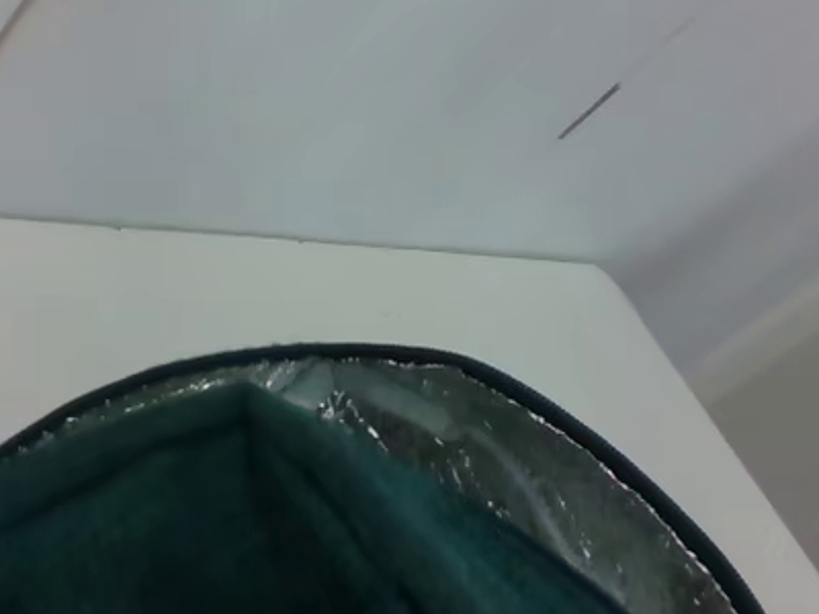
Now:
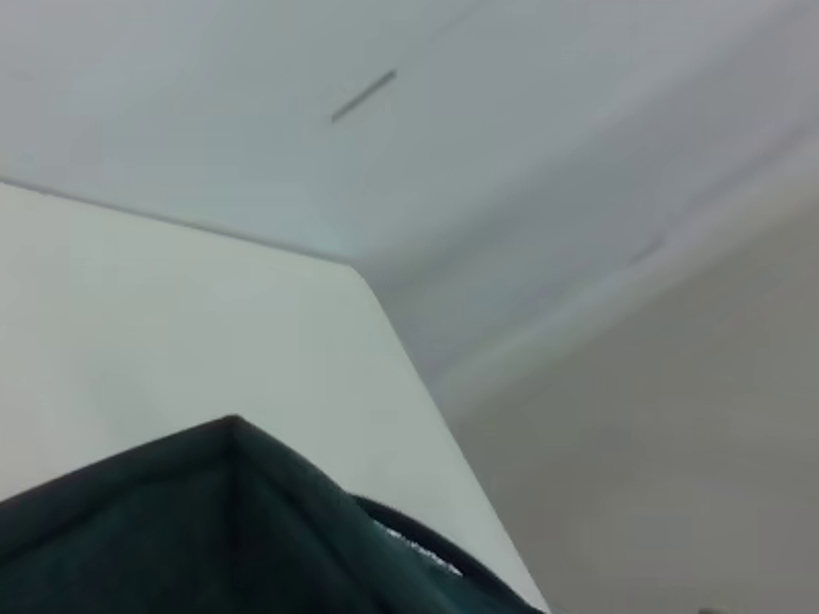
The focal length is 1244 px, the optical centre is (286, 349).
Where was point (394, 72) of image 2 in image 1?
[617, 87]
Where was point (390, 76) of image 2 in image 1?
[613, 91]
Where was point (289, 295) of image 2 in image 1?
[531, 302]
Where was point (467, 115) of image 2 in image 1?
[697, 113]
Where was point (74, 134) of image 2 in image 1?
[321, 184]
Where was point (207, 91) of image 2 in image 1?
[438, 131]
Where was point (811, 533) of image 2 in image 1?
out of view
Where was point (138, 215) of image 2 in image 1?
[383, 245]
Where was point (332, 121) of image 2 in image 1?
[560, 139]
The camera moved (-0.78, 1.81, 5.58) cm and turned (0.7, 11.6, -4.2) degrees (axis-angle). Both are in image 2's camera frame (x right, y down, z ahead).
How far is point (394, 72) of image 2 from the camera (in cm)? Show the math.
Same point in image 1: (617, 87)
Lens distortion: small
With the camera's turn undone = (617, 87) rotated by (-0.7, -11.6, 4.2) degrees = (374, 126)
Shift in y = 126 - 72 = 54 px
Pixels from centre = 126 - 349 = -223 px
Depth = (focal length * move down - pixels from centre * move ahead) / shift = (1244 * 1.81 - (-223) * 5.58) / 54 = (2251.64 - (-1244.34)) / 54 = 3495.98 / 54 = 64.7 cm
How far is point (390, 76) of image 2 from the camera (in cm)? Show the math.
Same point in image 1: (613, 91)
Lens distortion: small
With the camera's turn undone = (613, 91) rotated by (-0.7, -11.6, 4.2) degrees = (370, 130)
Shift in y = 130 - 76 = 54 px
Pixels from centre = 130 - 349 = -219 px
Depth = (focal length * move down - pixels from centre * move ahead) / shift = (1244 * 1.81 - (-219) * 5.58) / 54 = (2251.64 - (-1222.02)) / 54 = 3473.66 / 54 = 64.3 cm
